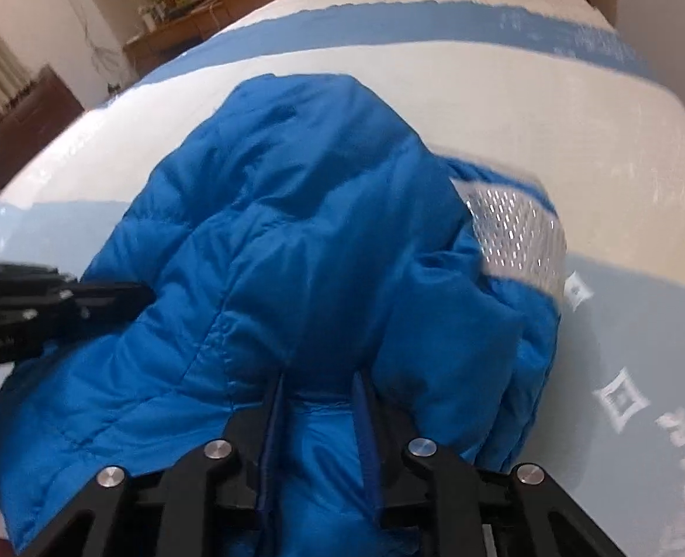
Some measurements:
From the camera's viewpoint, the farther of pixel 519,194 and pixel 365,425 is pixel 519,194.
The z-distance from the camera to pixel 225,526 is 6.2 cm.
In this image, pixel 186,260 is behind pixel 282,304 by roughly 3.1 cm.
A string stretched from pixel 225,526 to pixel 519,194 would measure 13.8 cm.
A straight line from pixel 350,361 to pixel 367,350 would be 0.7 cm long.
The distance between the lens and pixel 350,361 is 11.3 cm.
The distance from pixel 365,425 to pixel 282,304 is 4.4 cm.
